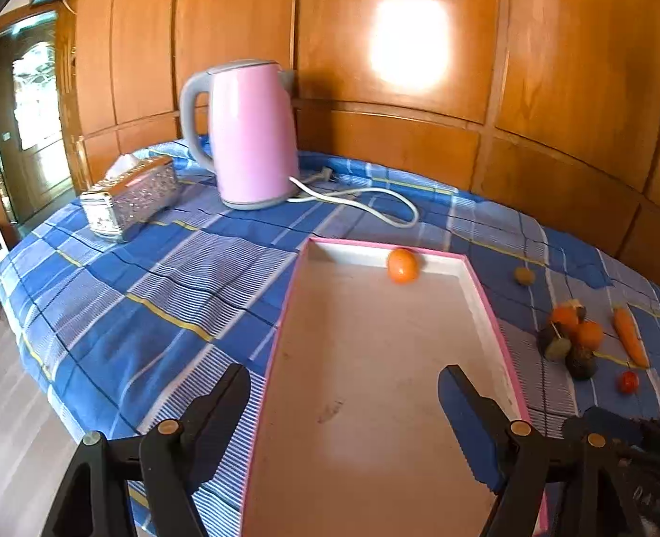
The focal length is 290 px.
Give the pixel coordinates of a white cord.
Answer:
[367,209]

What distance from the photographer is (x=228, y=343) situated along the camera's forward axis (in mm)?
248

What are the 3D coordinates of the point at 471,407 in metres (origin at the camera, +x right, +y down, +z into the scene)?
(0.045, 0.044, 0.078)

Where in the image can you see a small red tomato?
[627, 381]

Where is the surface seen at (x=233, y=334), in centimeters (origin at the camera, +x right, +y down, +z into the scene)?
(-9.0, 6.0, 25.6)

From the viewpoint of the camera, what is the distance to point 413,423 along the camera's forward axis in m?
0.19

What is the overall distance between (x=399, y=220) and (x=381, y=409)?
31.1cm

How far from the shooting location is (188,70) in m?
0.57

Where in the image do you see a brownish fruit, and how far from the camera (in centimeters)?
(525, 275), 33.0 centimeters

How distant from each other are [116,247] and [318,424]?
16.97 inches

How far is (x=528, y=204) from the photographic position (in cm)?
47.4

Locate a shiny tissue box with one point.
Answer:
(127,196)

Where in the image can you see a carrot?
[631,336]

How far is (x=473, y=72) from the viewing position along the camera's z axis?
0.39m

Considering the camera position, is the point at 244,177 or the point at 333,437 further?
the point at 244,177

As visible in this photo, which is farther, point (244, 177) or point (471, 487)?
point (244, 177)

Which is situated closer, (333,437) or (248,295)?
(333,437)

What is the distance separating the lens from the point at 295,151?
1.569 ft

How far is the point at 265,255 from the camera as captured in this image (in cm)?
36.1

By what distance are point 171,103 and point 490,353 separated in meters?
0.92

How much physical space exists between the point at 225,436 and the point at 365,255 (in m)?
0.28

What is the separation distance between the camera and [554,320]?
0.26m

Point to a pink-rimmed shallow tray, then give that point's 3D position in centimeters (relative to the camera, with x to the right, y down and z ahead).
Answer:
[282, 333], at (-3.8, 5.2, 22.8)
